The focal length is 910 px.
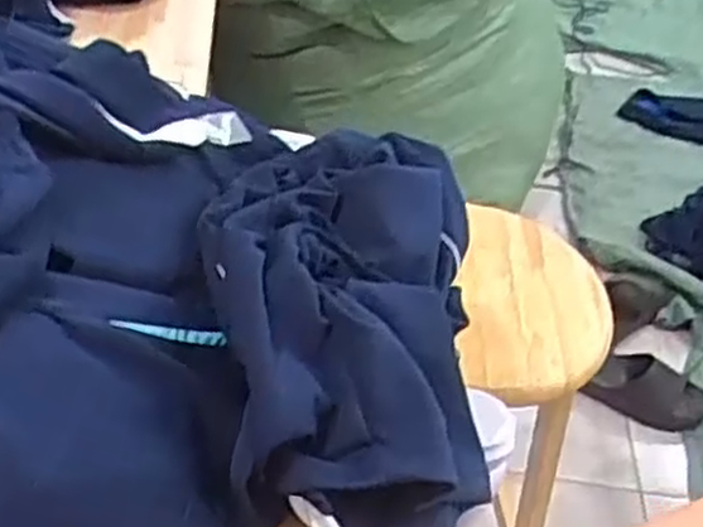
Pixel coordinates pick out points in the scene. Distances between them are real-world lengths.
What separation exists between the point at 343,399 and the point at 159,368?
0.358 ft

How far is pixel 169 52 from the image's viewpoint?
99.2 centimetres

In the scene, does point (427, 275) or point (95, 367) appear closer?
point (95, 367)

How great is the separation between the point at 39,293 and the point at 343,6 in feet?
3.474

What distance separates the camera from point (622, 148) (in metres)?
2.158

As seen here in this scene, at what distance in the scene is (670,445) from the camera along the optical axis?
159.3cm

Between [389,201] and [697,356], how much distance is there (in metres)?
1.199

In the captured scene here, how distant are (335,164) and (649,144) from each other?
65.12 inches

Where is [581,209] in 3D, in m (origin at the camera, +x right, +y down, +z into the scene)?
(0.469, -0.111, 2.009)

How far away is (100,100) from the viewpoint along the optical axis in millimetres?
592

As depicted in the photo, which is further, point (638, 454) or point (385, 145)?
point (638, 454)

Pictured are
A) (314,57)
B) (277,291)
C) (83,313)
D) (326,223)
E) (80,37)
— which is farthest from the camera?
(314,57)

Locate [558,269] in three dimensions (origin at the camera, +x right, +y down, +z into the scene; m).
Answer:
(0.218, 0.007, 1.031)

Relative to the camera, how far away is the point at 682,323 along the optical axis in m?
1.750

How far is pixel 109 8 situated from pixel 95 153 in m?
0.516

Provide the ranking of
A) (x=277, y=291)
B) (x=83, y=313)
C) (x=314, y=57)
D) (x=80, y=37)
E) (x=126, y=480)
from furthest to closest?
(x=314, y=57)
(x=80, y=37)
(x=277, y=291)
(x=83, y=313)
(x=126, y=480)

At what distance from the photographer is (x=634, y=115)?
222.3 centimetres

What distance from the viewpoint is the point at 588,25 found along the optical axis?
2.409 m

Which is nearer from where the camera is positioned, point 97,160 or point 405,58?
point 97,160

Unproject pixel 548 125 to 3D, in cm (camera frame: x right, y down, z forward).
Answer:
(40.0, -28.8, 200.0)

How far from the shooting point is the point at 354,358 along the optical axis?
1.782 ft

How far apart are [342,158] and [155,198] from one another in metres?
0.145

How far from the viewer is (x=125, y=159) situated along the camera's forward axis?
23.54 inches
